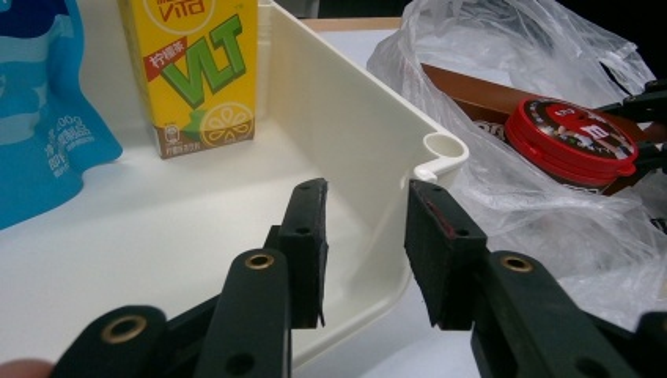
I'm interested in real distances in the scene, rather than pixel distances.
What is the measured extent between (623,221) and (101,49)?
0.288m

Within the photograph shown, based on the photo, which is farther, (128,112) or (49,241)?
(128,112)

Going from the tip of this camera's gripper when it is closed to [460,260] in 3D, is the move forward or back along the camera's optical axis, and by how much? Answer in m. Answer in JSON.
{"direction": "back", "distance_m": 0.040}

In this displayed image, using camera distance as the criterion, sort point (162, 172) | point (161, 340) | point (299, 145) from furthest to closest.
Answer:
point (299, 145) > point (162, 172) > point (161, 340)

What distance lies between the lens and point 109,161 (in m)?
0.202

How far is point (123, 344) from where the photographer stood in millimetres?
51

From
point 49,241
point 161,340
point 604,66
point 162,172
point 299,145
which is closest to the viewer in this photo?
point 161,340

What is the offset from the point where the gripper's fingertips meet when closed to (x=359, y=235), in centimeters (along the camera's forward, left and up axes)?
(8.5, -0.5, -1.9)

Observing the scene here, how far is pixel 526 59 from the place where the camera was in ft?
1.087

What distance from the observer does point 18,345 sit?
0.131 metres

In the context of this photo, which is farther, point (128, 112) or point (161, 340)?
point (128, 112)

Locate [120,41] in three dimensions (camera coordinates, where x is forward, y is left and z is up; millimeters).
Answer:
(200, 126, 87)

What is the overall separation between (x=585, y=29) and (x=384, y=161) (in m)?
0.284

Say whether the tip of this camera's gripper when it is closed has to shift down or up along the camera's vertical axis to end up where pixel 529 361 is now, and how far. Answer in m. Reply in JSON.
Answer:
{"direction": "down", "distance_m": 0.019}

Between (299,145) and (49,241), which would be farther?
(299,145)

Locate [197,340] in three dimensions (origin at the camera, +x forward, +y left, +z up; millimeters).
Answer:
(64, 26, -28)

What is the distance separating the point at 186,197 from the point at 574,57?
32.7 cm

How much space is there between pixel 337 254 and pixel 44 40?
165 millimetres

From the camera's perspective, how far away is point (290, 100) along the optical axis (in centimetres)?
23.8

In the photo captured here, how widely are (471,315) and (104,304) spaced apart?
149mm

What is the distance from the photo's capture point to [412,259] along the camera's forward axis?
0.320ft

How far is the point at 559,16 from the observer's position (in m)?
0.289

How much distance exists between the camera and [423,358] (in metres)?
0.156

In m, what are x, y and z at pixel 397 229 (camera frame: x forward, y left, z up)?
(0.129, -0.024, -0.015)

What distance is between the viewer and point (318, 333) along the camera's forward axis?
5.22 inches

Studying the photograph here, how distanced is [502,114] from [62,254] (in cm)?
25.2

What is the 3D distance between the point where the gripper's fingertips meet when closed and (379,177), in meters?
0.069
